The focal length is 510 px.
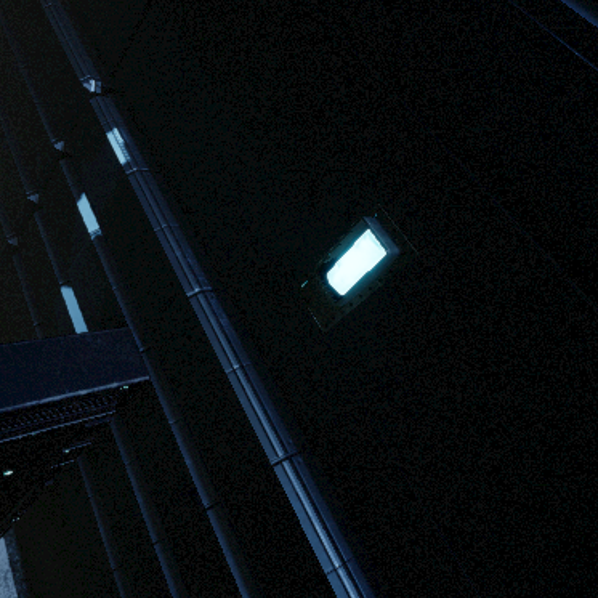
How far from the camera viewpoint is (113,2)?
5132 mm

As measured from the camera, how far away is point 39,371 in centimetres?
405

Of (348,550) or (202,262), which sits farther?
(202,262)

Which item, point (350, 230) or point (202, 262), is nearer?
point (350, 230)

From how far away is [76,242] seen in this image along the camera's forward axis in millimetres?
5545

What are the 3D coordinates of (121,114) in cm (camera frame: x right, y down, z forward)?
(-198, -205, 525)

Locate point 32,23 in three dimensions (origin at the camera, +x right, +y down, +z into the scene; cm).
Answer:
(-350, -364, 591)

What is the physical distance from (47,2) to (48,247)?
3168mm

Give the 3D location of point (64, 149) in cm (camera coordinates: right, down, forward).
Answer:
(-293, -186, 584)

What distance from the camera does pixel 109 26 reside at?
5200mm

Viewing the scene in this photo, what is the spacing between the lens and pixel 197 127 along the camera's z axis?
4460mm

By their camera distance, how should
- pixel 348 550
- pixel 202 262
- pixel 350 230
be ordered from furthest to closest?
1. pixel 202 262
2. pixel 348 550
3. pixel 350 230

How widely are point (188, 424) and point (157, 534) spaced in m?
1.18

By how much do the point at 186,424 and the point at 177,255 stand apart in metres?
1.53

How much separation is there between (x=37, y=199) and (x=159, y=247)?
2.94 metres

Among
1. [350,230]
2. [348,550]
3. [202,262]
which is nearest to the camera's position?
[350,230]

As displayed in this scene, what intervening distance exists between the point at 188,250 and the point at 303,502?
89.2 inches

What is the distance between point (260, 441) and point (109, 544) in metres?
2.78

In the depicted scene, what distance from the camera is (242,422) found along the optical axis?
4.12 metres

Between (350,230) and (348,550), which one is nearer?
(350,230)

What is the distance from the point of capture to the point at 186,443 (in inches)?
183

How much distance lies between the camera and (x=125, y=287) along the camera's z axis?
514 centimetres

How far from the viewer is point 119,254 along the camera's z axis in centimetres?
501
